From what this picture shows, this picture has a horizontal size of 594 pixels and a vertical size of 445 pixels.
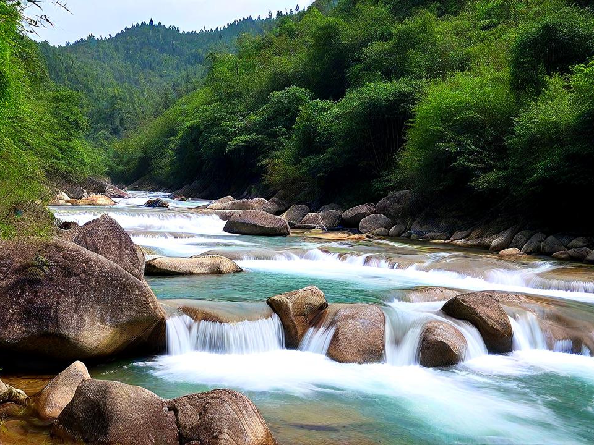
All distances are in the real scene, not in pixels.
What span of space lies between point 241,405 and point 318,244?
48.7 ft

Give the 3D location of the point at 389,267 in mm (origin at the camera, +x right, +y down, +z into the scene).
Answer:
(2710, 1336, 15913)

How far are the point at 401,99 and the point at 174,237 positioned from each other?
52.3 feet

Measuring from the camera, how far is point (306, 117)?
37902 mm

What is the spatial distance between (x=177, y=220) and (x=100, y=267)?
774 inches

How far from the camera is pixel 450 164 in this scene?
23855 millimetres

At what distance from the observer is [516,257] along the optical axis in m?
16.8

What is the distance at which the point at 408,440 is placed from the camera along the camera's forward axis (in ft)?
19.4

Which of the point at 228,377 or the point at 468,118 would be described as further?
the point at 468,118

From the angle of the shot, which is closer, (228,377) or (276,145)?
(228,377)

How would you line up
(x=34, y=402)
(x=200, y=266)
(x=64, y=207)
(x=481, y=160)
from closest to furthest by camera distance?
1. (x=34, y=402)
2. (x=200, y=266)
3. (x=481, y=160)
4. (x=64, y=207)

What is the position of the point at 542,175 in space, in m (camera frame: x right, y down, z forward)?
(7.91, -1.51, 17.65)

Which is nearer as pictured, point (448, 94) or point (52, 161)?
point (448, 94)

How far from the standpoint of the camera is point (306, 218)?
2936 centimetres

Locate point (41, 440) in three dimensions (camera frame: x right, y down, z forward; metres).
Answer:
(-2.54, 2.18, 5.25)

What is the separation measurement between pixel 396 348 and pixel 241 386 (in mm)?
2774

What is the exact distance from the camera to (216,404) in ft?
17.1

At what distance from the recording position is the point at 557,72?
2188 centimetres

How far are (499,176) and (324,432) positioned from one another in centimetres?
1690

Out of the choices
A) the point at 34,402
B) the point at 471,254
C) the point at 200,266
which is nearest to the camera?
the point at 34,402

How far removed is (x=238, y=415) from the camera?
517 centimetres

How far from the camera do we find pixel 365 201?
32068mm

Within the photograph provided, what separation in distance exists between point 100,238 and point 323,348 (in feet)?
15.5
